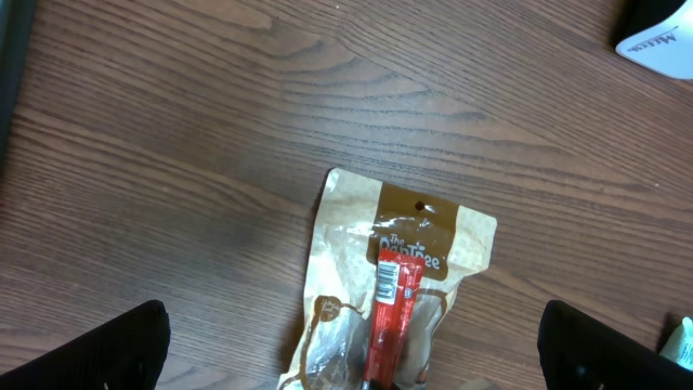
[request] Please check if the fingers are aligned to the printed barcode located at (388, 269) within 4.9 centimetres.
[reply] no
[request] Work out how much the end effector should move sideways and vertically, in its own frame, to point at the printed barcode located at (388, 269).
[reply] 3.1 centimetres right; 9.4 centimetres down
